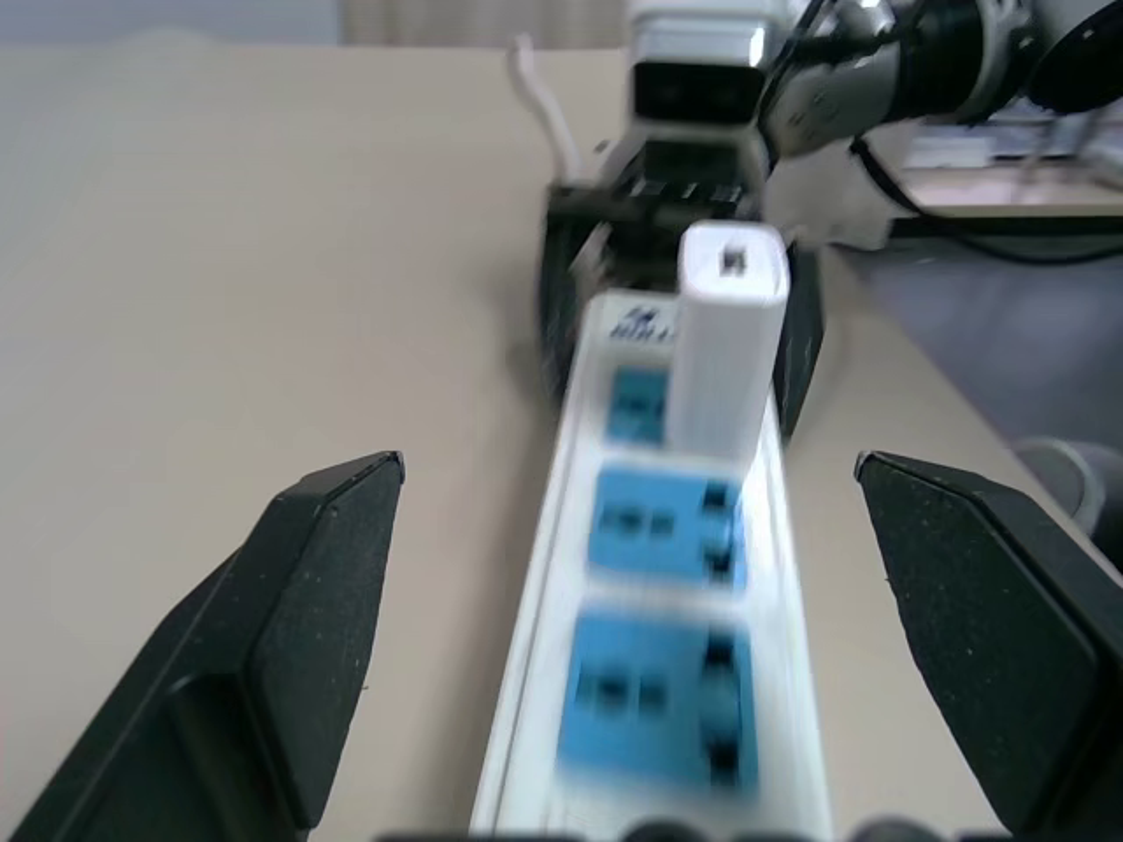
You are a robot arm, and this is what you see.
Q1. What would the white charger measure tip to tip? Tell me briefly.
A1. Roughly 2.1 inches.

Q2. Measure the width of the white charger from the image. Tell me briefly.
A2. 0.9 inches wide.

